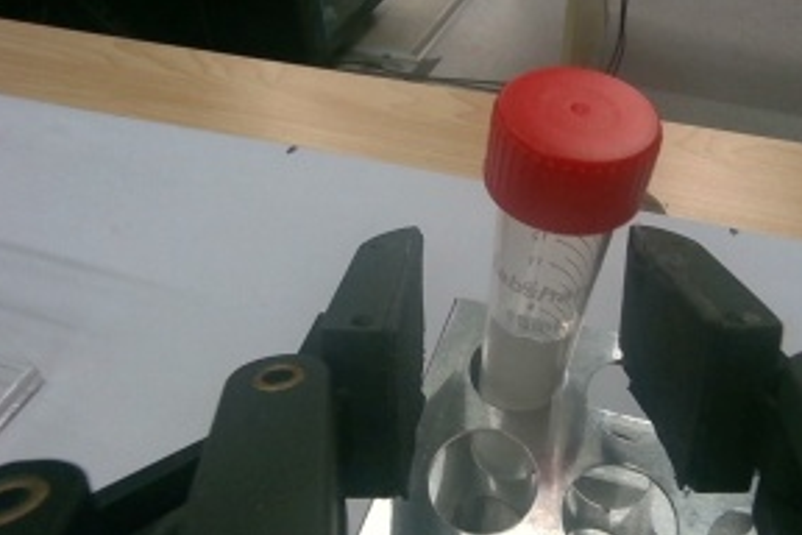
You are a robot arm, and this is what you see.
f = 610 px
The red cap is approximately 1.9 cm in width.
